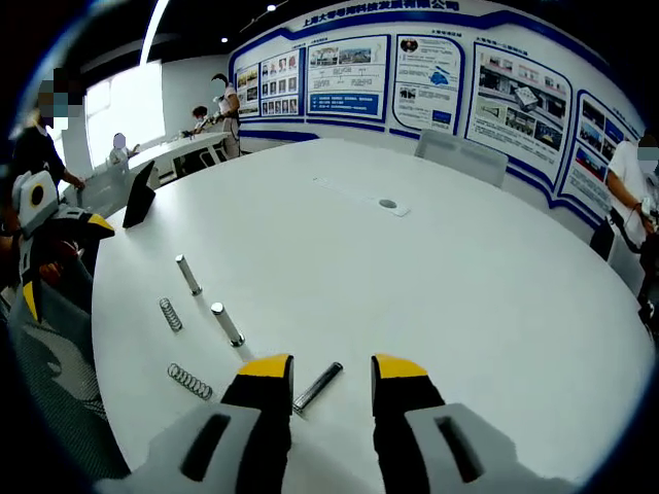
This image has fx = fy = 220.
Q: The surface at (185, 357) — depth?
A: approximately 17.0 centimeters
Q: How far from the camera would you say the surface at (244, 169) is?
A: approximately 64.4 centimeters
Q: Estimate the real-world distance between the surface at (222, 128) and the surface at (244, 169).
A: approximately 203.2 centimeters
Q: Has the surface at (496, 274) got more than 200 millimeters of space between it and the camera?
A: yes
